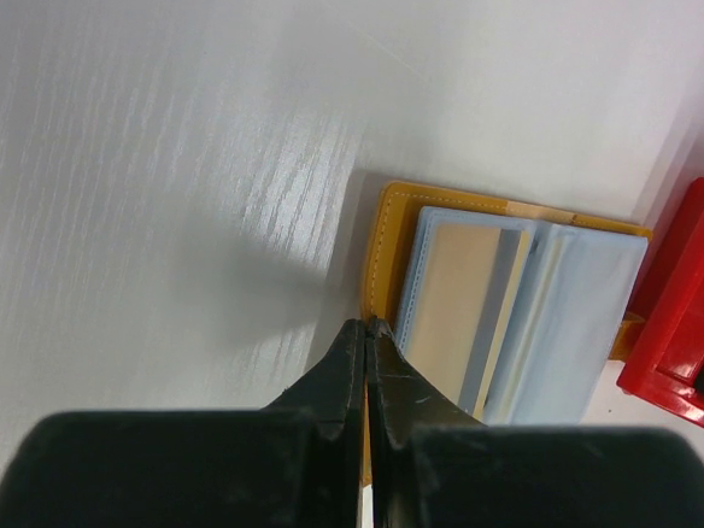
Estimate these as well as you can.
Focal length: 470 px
Input: If I drew a straight line from the surface at (644, 393) to the surface at (465, 288), how long would it be?
Output: ~4.6 in.
Input: Could you estimate how far the surface at (332, 159) is from the camera?
Output: ~5.5 in.
Input: Okay, how far behind the surface at (104, 66) does the surface at (465, 288) sit?
Output: ~2.2 in.
Input: Of the surface at (591, 0) and the surface at (609, 236), which is a longer way from the camera?
Output: The surface at (609, 236).
Input: please estimate depth for the surface at (644, 393)
Output: ~8.2 in.
Input: What's the range from the camera to the surface at (656, 228)?
Output: ~9.1 in.
Input: what is distance between the surface at (591, 0) and the surface at (104, 66)
Output: ~6.4 in.
